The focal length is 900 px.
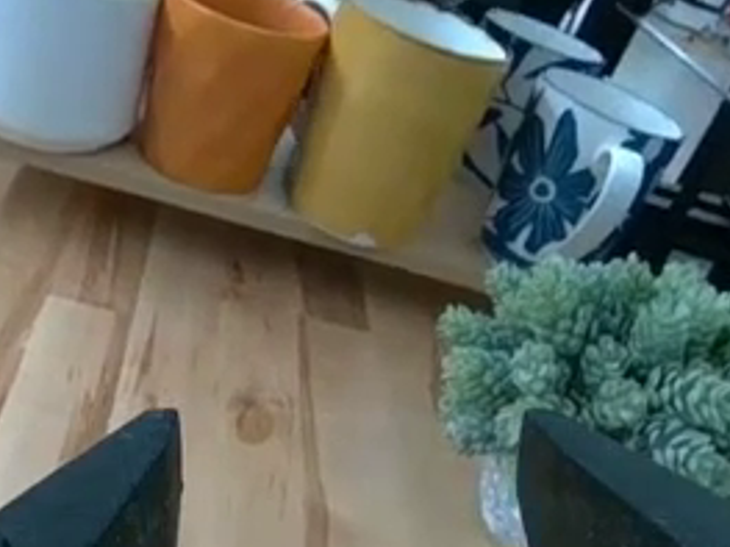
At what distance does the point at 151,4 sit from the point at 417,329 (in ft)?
0.79

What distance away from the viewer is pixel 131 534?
0.08m

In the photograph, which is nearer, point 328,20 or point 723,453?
point 723,453

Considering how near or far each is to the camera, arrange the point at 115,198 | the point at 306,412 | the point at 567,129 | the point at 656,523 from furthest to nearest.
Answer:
the point at 115,198 → the point at 567,129 → the point at 306,412 → the point at 656,523

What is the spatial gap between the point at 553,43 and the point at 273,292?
0.23m

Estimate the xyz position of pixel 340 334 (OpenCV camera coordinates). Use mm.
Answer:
(-15, 35, 510)

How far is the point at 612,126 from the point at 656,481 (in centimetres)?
42.4

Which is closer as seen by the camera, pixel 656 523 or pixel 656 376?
pixel 656 523

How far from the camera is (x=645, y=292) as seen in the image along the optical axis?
361mm

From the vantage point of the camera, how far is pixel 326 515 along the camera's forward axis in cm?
38.5

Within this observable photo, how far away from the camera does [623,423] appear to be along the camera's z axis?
0.33 m

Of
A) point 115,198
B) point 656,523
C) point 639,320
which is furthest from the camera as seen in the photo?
point 115,198

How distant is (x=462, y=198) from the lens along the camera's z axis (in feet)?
1.98

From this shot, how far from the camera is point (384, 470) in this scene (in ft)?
1.40

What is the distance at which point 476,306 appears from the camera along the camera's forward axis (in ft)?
1.94

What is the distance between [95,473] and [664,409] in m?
0.28

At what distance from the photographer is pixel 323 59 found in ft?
1.61

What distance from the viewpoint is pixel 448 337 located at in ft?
1.27

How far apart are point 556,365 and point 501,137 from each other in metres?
0.26

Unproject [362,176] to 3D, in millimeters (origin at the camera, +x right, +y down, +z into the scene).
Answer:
(-3, -53, 496)

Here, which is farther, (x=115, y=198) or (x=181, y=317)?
(x=115, y=198)

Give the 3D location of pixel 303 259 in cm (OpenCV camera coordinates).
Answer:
(-4.0, -0.8, 56.7)

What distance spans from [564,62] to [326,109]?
0.16 metres
